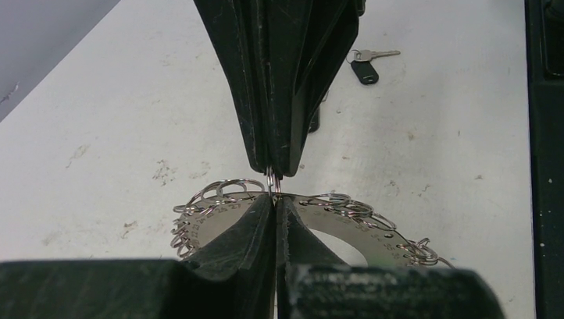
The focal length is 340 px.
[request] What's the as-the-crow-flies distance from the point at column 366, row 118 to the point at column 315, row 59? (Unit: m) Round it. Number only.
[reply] 0.23
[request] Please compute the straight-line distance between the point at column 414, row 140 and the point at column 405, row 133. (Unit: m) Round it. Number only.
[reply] 0.01
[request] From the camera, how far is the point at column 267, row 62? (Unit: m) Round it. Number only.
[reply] 0.12
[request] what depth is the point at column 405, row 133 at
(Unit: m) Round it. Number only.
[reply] 0.33
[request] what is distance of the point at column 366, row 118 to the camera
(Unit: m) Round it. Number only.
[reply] 0.35
